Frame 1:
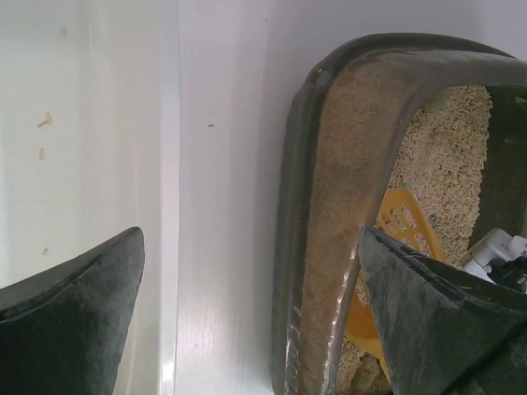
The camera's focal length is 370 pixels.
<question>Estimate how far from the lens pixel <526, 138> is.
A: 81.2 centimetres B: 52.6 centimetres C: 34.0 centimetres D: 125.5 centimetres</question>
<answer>C</answer>
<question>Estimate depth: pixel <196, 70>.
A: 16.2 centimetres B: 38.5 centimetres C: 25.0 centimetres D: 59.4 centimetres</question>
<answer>C</answer>
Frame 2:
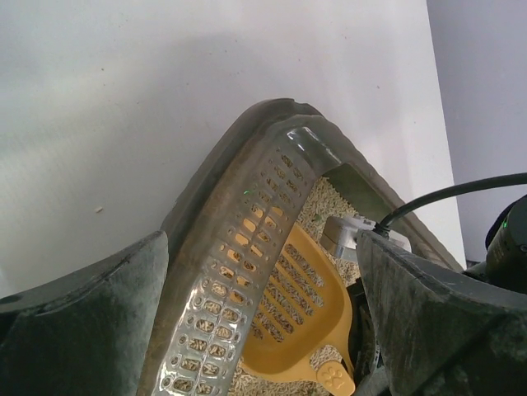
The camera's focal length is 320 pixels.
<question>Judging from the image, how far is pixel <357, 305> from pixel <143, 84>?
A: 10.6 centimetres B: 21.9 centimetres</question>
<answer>B</answer>
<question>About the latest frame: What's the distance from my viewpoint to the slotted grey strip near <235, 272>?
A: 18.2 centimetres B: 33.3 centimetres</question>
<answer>A</answer>
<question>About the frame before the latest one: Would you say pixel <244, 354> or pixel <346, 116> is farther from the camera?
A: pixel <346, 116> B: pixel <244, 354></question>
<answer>B</answer>
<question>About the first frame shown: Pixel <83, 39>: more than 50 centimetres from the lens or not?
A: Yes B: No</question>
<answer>B</answer>
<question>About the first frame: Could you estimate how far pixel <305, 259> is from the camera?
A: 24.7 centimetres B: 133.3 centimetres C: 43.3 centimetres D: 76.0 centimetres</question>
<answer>A</answer>
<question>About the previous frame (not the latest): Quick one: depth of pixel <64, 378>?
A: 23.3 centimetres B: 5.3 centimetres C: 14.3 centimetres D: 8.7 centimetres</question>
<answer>D</answer>
